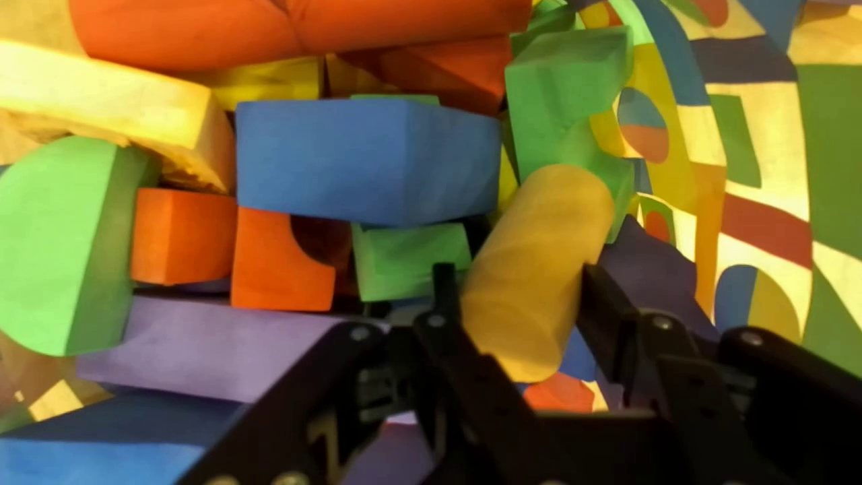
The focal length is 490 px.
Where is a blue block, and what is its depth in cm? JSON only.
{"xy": [323, 158], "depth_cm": 16.3}
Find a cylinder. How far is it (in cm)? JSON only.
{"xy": [545, 223], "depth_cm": 16.8}
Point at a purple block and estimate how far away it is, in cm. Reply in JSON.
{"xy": [215, 347], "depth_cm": 20.4}
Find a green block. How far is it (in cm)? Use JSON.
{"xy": [566, 87], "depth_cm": 18.0}
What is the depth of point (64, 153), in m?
0.178
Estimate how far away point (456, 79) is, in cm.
19.3
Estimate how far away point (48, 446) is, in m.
0.170
